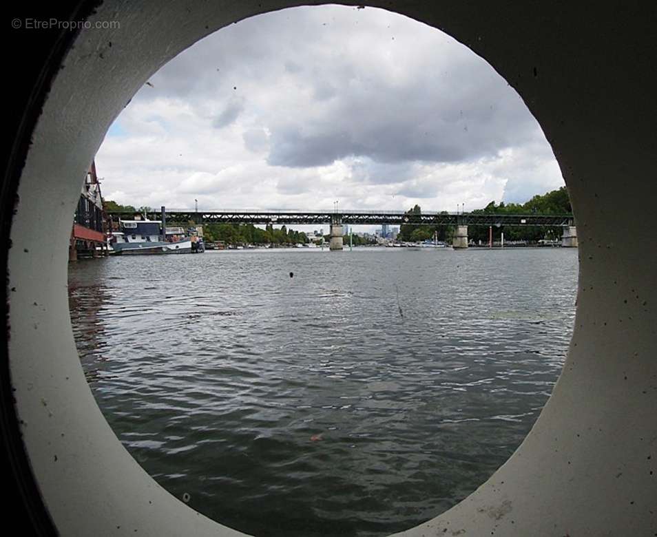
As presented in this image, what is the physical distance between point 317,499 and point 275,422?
1.79 meters

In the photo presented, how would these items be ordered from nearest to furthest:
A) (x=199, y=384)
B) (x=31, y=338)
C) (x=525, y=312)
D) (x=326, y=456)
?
(x=31, y=338), (x=326, y=456), (x=199, y=384), (x=525, y=312)

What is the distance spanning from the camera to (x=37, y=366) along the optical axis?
5.46ft

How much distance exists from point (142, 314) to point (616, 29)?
14.4 meters

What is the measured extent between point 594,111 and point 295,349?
312 inches

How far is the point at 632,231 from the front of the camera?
7.59ft

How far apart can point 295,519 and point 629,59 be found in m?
3.55

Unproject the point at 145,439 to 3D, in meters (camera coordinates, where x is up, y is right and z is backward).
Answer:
(-1.83, -1.95, -5.07)

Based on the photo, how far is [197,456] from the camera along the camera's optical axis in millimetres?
4680

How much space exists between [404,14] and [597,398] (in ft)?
7.73

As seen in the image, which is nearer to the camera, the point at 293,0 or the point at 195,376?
the point at 293,0

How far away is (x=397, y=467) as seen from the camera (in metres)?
4.34

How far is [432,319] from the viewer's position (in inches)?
531

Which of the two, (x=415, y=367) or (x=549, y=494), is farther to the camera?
(x=415, y=367)

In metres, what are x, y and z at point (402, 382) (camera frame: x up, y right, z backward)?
(-1.71, 1.11, -7.14)

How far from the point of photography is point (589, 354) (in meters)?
2.62

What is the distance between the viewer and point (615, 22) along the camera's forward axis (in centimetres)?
203

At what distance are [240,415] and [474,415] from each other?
2814mm

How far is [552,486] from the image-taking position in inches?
99.2

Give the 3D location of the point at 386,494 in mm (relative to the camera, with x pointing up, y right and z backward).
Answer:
(-1846, 469, -3875)

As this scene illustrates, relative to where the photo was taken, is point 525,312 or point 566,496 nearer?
point 566,496

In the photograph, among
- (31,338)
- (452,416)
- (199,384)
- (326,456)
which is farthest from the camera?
(199,384)

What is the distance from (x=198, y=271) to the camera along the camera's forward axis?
1599 inches
